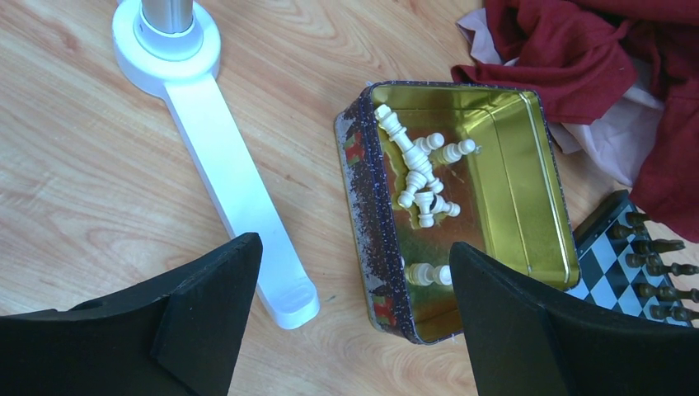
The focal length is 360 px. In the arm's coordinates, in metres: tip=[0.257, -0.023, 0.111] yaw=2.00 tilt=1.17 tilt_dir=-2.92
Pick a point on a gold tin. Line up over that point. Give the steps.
Gold tin: pixel (511, 190)
Where the gripper would land: (297, 259)
Offset right in the image ≈ 0.202 m
Offset up in the image ≈ 0.075 m
Image right, in the arm's axes = (cos(yaw), sin(yaw)) = (cos(2.00), sin(2.00)) = (-0.416, 0.909)
Image up, in the arm's axes = (-sin(yaw), cos(yaw)) = (-0.909, -0.416)
Move = offset right × image right + offset up × image up = 0.202 × (-0.416, 0.909) + 0.075 × (-0.909, -0.416) = (-0.152, 0.152) m
Target = tip + move = (0.257, -0.023) + (-0.152, 0.152) = (0.105, 0.129) m
Length of the move = √((-0.152)² + 0.152²) = 0.215 m
Already lined up (within 0.02 m)? 0.215 ≥ 0.02, so no
